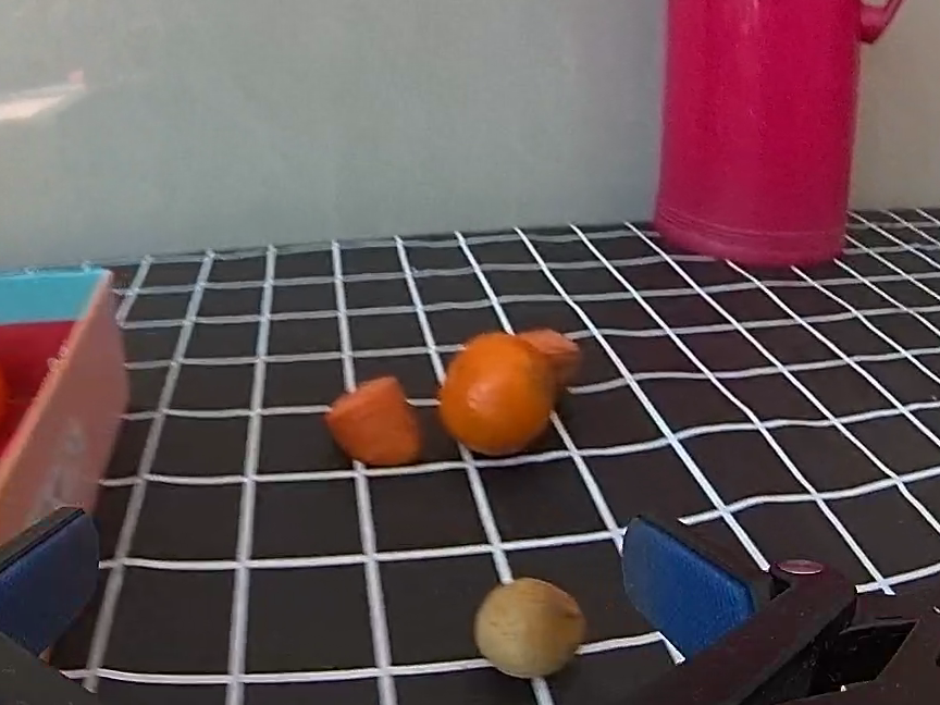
The small tan round fruit vs the black white-gridded bench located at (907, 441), which is nearer the lens?
The small tan round fruit.
Ignore everything else; how wide is the round orange mandarin?
Around 1.5 inches.
How far does the orange cut chunk lie from the point of view of this shot?
Around 10.8 inches.
How much distance separates the camera from the round orange mandarin?
Around 10.2 inches.
For my lab report, what is the width of the orange cut chunk?
Around 1.1 inches.
